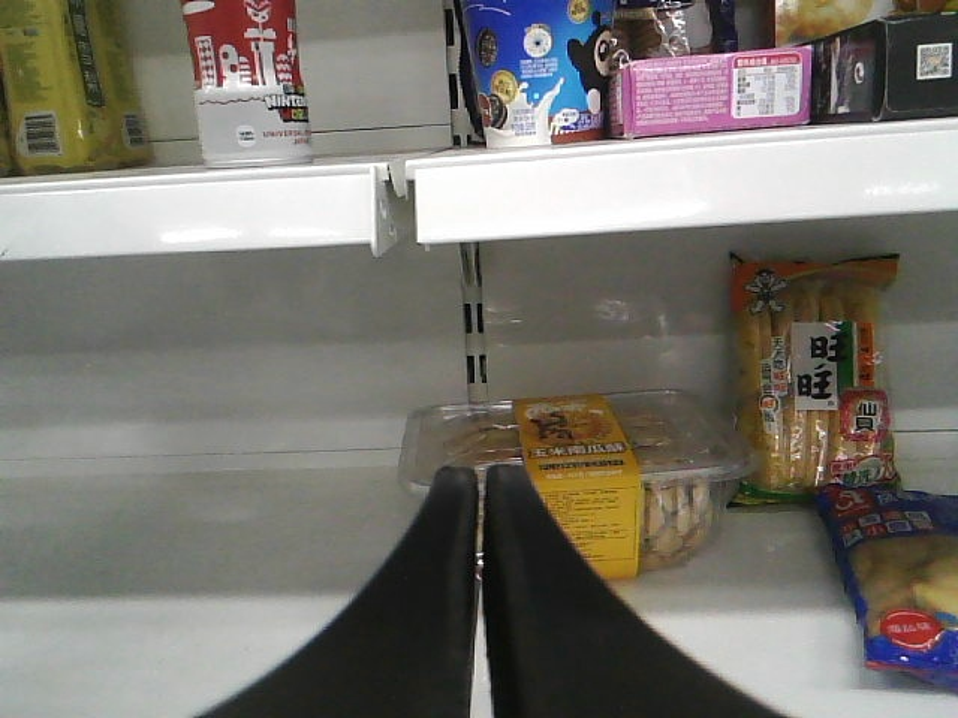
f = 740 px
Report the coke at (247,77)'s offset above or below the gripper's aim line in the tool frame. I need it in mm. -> 60 up
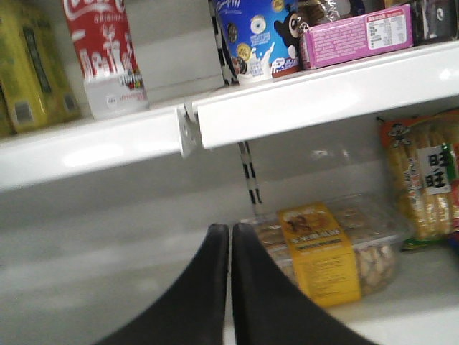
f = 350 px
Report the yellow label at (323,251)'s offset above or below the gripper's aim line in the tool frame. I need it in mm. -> 182 down
